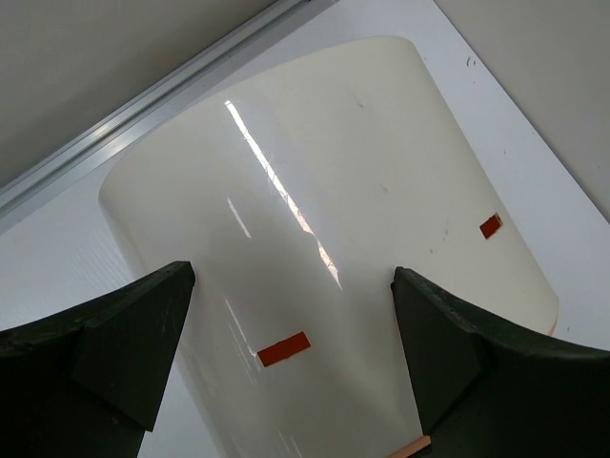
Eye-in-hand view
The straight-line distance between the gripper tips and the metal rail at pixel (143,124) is 33.4 cm.
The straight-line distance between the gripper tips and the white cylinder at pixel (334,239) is 2.4 cm.
